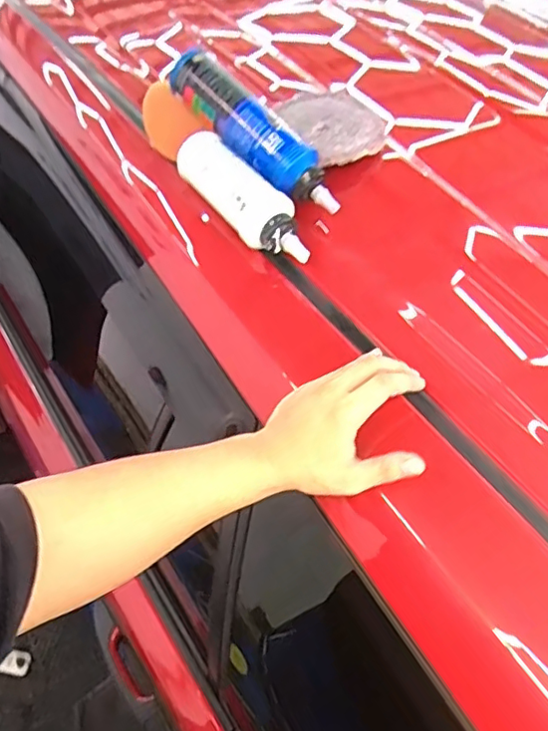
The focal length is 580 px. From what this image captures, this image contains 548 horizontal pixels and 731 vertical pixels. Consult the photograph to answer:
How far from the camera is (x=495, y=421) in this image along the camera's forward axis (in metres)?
2.561

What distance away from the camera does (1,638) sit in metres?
0.326

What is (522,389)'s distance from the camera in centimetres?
238.9

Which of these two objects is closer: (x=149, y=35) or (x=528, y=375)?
(x=149, y=35)

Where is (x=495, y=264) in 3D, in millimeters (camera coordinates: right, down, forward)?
(893, -407, 2343)

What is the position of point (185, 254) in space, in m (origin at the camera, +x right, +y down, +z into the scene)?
(-0.379, -0.478, 2.503)

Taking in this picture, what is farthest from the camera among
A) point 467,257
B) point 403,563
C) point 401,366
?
point 467,257

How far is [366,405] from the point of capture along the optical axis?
0.471 meters

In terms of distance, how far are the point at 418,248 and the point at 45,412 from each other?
1745mm

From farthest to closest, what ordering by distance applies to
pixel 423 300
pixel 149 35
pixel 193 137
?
pixel 423 300 → pixel 149 35 → pixel 193 137

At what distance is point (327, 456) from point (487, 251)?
82.61 inches

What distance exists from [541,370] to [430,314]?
53.7 cm

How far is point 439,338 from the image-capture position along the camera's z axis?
2623 millimetres

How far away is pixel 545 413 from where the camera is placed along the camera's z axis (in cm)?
238.6

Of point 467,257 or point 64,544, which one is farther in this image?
point 467,257

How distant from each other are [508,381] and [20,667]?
2.103 meters

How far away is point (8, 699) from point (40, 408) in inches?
41.01

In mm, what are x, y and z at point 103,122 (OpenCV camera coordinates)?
(-730, -1036, 2484)

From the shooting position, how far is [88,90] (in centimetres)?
234.9

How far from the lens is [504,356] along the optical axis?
245.5 centimetres

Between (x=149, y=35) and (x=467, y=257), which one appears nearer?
(x=149, y=35)

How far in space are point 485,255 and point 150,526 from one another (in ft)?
7.224

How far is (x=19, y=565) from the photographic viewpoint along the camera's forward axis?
33.3 centimetres
